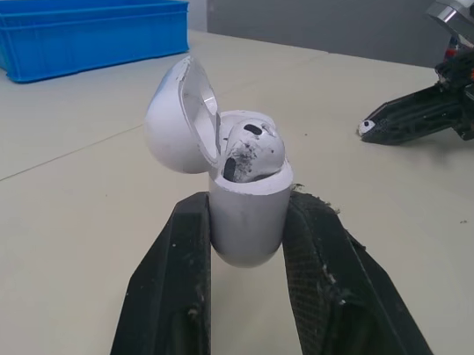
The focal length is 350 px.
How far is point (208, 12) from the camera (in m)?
0.949
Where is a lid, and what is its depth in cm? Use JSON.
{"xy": [181, 124], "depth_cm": 7.6}
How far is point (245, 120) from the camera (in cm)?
8.2
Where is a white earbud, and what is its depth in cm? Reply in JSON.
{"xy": [254, 157], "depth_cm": 7.6}
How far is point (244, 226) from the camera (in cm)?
7.9
